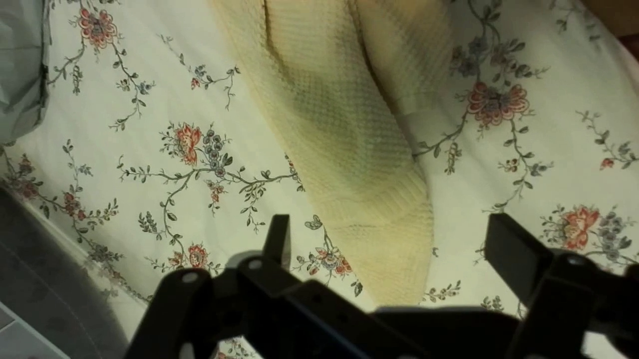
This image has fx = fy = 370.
What depth does the camera see the floral sheet at <164, 224> at? Report lengths in m. Tell me briefly. -> Approximately 0.352m.
Compute the depth of the point at <618, 335> in camera coordinates. Report lengths in m. Tell me briefly. -> 0.114m from the camera.
Say which is more distant from the camera: the point at <486, 69> or the point at <365, 33>. Answer in a sentence. -> The point at <486, 69> sits farther back.
Estimate the distance between the camera and the point at <330, 100>. Report lengths in m. Answer in a sentence. -> The camera is 0.238m from the point at <330, 100>.
What is the depth value of the point at <575, 39>? Report lengths in m. Tell me briefly. -> Roughly 0.259m.
